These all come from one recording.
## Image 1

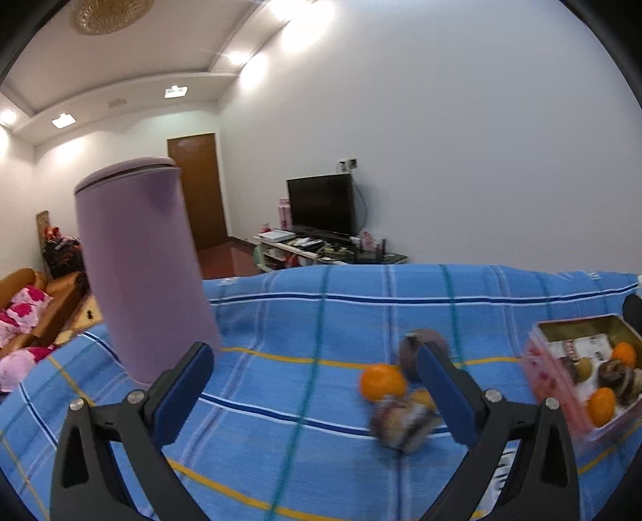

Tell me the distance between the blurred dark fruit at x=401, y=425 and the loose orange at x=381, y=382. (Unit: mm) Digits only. 50
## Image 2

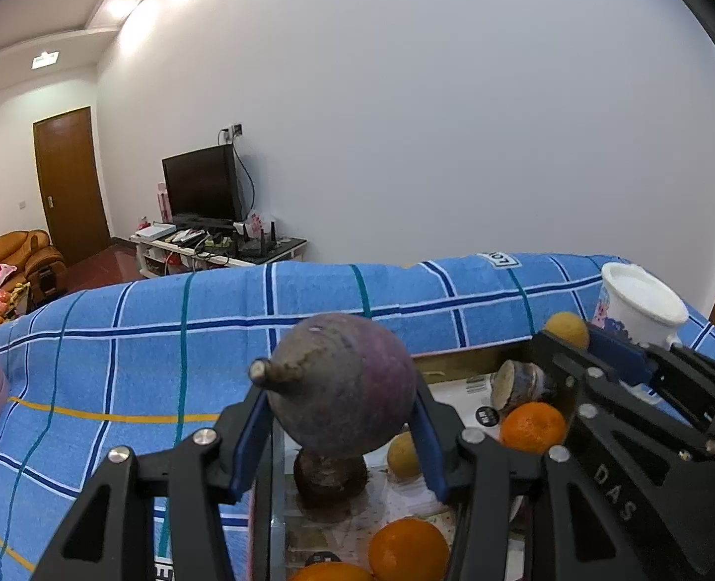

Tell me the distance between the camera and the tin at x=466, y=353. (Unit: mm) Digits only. 196
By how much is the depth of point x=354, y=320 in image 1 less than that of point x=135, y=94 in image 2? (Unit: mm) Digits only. 1524
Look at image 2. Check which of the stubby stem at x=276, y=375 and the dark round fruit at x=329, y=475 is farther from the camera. dark round fruit
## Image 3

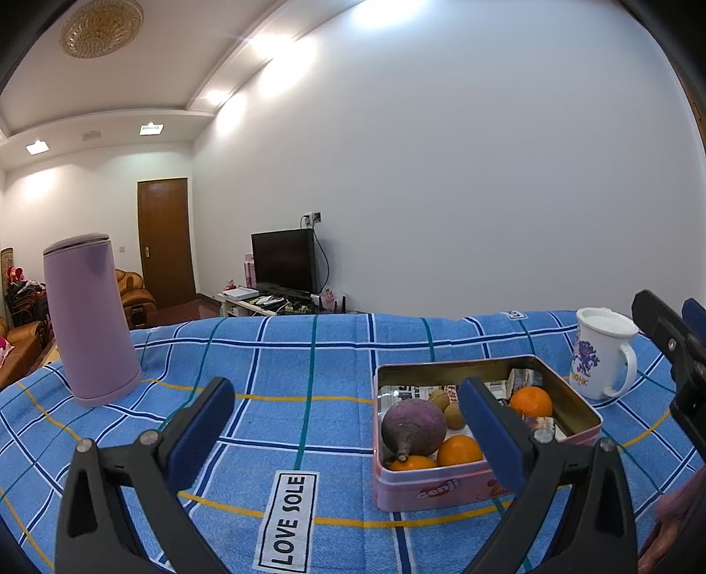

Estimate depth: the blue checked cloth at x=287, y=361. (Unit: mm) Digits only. 343
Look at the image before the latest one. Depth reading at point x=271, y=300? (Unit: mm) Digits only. 245
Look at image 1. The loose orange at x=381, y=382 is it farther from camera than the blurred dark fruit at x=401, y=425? Yes.
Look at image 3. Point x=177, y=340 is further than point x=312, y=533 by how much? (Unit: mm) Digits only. 234
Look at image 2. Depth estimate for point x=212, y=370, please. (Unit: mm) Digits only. 217
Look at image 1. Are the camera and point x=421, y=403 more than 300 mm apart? No.
